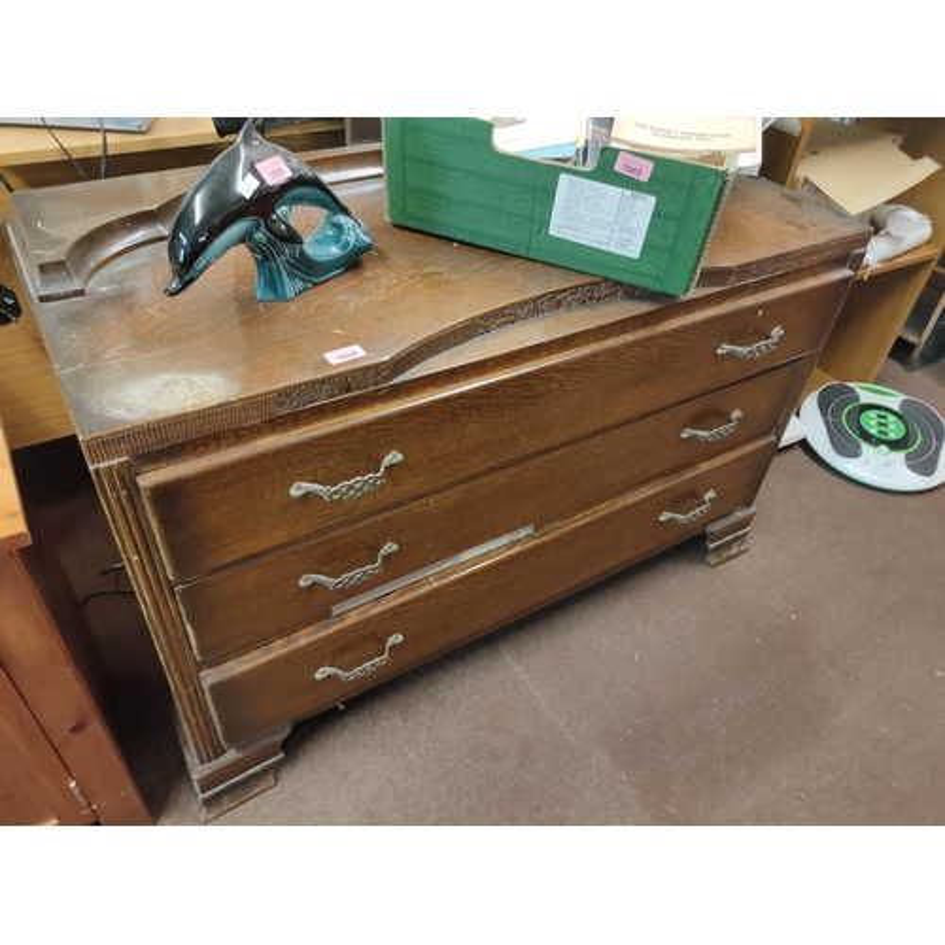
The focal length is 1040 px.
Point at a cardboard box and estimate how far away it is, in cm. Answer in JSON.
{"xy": [558, 201], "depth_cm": 133.2}
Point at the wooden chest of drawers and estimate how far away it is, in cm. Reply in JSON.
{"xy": [409, 441], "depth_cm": 128.8}
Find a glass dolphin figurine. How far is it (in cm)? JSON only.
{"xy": [261, 220], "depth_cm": 122.0}
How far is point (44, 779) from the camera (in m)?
1.386
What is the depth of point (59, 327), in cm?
121.7
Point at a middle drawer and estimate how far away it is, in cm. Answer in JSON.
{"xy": [471, 516], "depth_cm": 145.4}
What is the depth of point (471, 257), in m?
1.396
